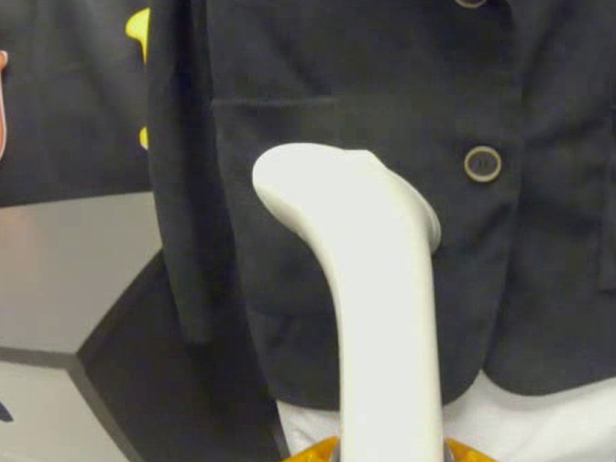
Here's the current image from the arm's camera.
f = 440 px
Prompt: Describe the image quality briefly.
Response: slightly soft and grainy

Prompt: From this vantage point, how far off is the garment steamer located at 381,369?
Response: 12.2cm

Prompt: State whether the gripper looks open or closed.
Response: closed around something

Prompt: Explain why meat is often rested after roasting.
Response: Resting lets the juices settle back through the meat so fewer run out when it is cut.

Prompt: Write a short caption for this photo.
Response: White handheld device before a dark jacket

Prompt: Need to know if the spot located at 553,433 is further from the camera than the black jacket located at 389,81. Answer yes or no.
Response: Yes

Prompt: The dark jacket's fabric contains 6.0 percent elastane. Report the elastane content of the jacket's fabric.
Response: 6.0 percent

